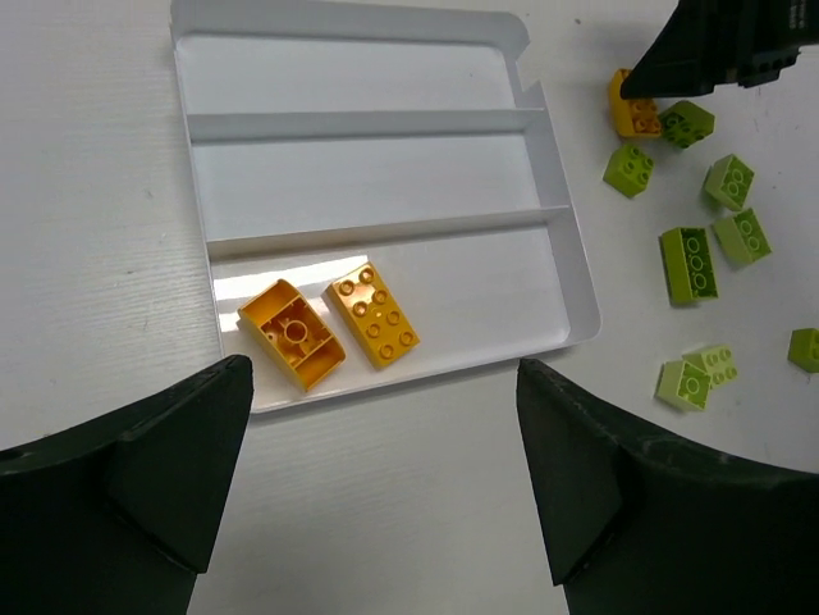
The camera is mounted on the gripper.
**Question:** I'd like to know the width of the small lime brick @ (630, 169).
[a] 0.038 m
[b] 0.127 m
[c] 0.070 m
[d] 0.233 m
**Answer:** a

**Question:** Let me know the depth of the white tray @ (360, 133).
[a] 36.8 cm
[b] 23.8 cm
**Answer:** a

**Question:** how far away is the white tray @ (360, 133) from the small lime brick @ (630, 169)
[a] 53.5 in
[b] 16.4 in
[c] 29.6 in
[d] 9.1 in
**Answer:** d

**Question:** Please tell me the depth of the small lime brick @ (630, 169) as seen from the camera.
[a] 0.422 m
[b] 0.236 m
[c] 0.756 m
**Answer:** a

